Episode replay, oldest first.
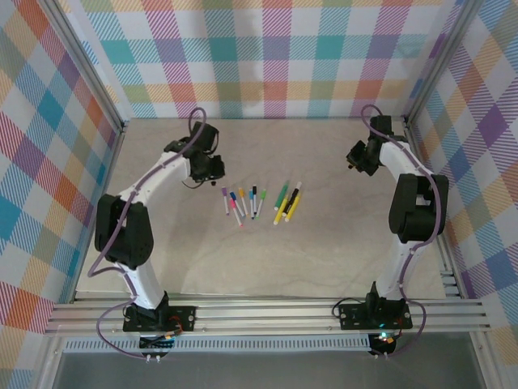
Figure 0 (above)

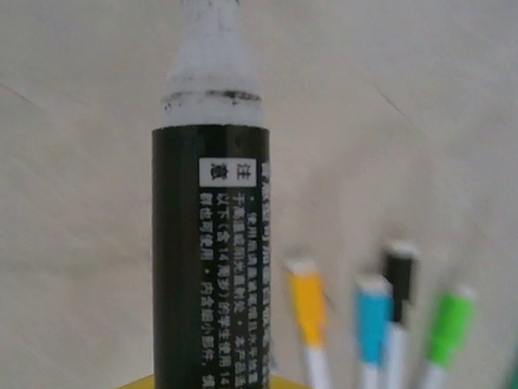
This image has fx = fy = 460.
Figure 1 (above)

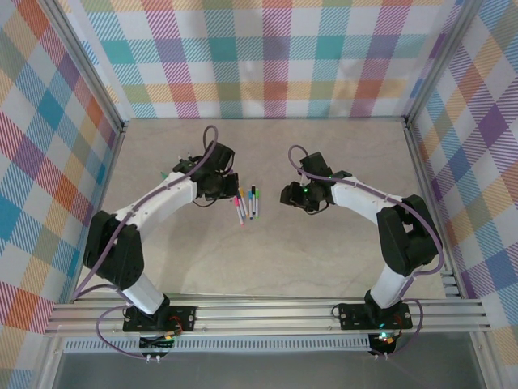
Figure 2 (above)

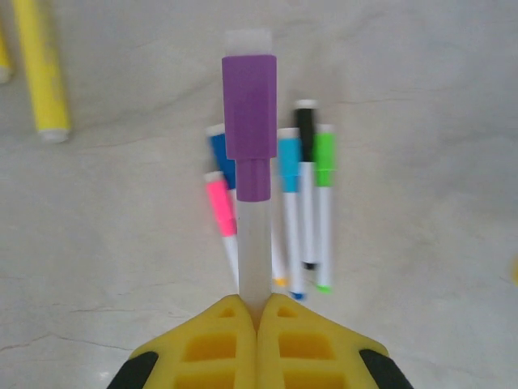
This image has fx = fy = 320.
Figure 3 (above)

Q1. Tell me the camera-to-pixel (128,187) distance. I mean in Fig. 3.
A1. The depth is 193 mm.

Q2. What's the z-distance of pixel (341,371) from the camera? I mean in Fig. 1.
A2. The depth is 227 mm.

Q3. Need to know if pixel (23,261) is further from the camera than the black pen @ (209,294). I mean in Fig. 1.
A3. Yes.

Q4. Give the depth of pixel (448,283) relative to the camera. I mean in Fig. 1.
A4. Its depth is about 246 mm.

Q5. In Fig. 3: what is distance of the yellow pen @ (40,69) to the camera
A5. Around 168 mm.

